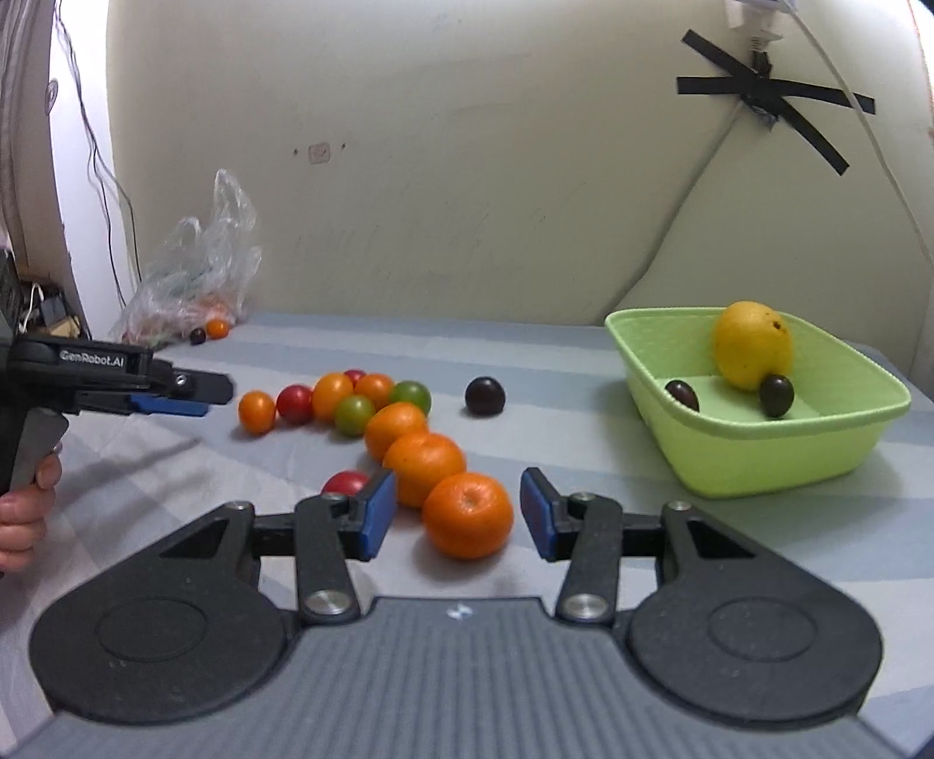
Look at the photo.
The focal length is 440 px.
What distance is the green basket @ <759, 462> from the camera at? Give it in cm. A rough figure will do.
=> 17 cm
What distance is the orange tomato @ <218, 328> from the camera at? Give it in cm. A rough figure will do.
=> 54 cm
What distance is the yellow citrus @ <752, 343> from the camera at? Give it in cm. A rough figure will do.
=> 25 cm
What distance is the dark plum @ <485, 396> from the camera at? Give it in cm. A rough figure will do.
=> 29 cm
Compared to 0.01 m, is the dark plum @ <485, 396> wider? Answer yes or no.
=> yes
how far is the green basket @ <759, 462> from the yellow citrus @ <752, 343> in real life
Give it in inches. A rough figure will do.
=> 5 in
